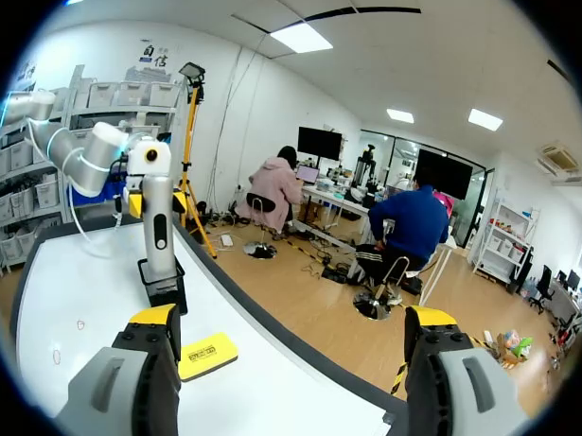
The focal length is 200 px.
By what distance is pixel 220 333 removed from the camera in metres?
0.272

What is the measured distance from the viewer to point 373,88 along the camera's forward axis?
113.12 inches

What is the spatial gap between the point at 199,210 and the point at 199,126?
1.119 m

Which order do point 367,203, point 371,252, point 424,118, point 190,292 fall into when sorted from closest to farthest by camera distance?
point 190,292 → point 371,252 → point 367,203 → point 424,118

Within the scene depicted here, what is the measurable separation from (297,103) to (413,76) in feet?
7.045

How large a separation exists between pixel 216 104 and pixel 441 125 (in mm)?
4439

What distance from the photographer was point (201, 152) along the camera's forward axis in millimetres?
2394

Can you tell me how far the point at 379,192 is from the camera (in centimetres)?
184.4

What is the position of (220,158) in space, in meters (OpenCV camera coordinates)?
(-1.012, -0.855, 2.640)

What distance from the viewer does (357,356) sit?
104.0 centimetres

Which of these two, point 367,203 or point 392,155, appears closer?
point 367,203

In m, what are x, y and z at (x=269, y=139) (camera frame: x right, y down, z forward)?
(-0.367, -1.323, 3.171)

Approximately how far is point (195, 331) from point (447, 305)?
8.123 ft

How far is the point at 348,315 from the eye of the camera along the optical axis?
4.678 ft

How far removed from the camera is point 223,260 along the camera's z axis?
187.3cm

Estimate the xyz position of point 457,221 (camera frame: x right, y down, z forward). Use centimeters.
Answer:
(417.7, 6.3, 372.2)

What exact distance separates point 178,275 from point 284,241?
2.258 meters

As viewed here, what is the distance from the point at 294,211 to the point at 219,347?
3113mm

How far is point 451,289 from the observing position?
6.268 feet

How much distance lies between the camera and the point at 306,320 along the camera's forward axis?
1.336 m

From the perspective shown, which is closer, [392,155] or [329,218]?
[329,218]

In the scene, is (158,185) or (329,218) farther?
(329,218)

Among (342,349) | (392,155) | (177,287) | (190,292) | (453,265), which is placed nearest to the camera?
(177,287)
